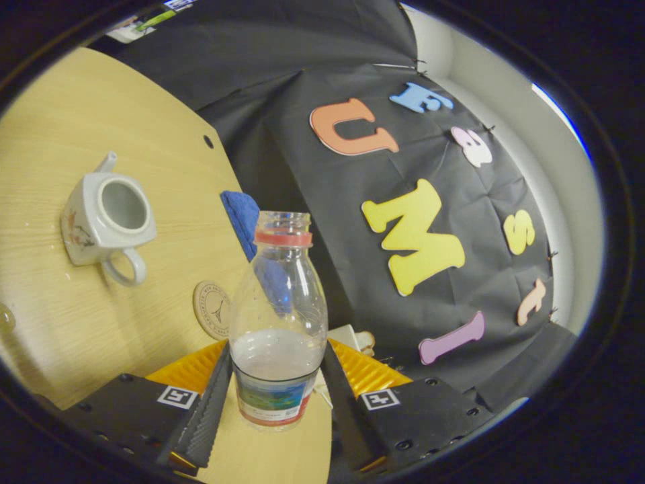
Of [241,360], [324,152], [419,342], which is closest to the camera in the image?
[241,360]

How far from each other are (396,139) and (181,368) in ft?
3.148

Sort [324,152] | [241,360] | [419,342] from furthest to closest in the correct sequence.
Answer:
[324,152], [419,342], [241,360]

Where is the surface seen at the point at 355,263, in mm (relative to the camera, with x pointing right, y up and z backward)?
(107, -77, -677)

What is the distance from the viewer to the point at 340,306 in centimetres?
66.1

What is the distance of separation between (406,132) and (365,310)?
2.690 feet

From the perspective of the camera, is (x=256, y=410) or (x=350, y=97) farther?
(x=350, y=97)

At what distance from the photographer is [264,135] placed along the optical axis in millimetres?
731

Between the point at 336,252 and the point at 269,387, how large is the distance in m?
0.592

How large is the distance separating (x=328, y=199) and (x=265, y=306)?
63.1 cm

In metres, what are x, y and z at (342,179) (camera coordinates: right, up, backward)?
(0.074, 0.238, -0.712)

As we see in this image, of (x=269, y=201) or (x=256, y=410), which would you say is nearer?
(x=256, y=410)

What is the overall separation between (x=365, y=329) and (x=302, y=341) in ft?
2.052

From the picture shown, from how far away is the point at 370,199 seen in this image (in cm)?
70.5

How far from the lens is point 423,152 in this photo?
29.87 inches

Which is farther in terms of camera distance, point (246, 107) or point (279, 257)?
point (246, 107)

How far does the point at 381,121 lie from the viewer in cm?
77.9

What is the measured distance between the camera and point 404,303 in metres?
0.654

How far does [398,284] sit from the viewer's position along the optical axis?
2.191 feet

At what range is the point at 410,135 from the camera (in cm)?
77.3

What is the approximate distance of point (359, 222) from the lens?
2.277ft

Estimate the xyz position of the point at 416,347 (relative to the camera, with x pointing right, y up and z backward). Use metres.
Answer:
(0.344, -0.398, -0.620)

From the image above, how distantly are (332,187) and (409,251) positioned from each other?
34.9cm
